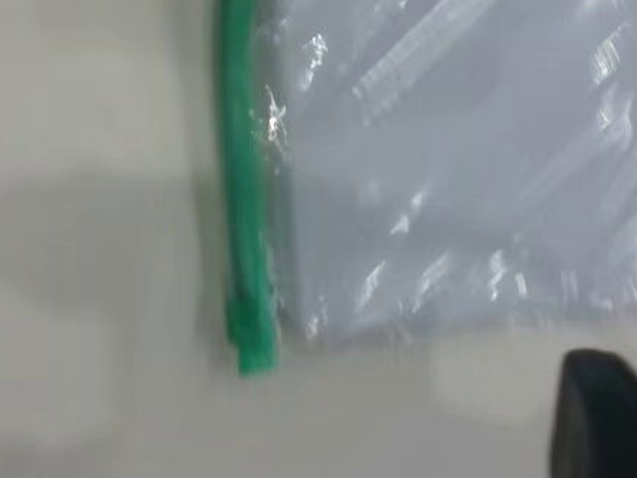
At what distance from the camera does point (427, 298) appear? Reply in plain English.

10.0 in.

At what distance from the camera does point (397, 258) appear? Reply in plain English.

9.9 in.

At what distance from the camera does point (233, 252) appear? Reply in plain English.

9.4 in.

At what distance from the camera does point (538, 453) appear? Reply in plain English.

10.4 in.

